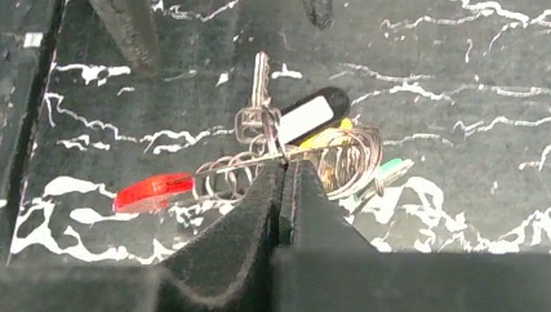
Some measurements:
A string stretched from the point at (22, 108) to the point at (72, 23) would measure 2.2 inches.
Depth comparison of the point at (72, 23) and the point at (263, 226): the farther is the point at (72, 23).
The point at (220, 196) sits 11.4 inches from the camera.
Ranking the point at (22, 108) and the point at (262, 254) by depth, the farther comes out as the point at (22, 108).
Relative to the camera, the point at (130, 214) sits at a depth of 11.5 inches.
